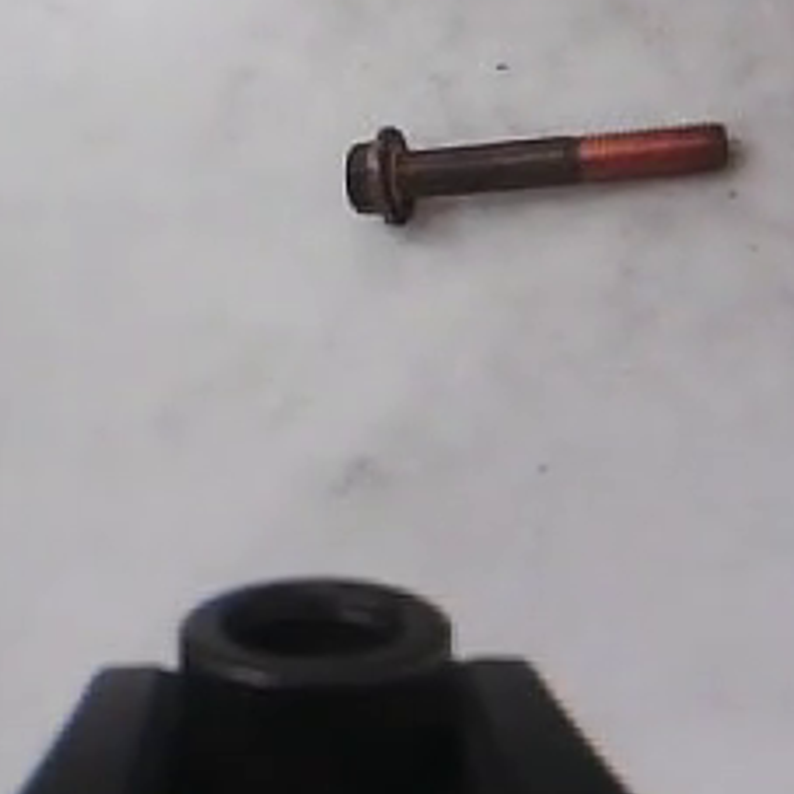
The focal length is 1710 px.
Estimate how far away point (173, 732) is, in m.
0.106
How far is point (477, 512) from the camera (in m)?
0.320
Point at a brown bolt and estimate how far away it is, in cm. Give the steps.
Location: (390, 173)
Opposite edges: (347, 177), (721, 169)
Size in the image = √((721 - 347)² + (177 - 169)²) = 374 px
Real size ≈ 7.3 cm
Depth = focal length · real size / size in the image = 1710 · 7.3 / 374 = 33.4 cm
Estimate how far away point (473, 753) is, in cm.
10.2
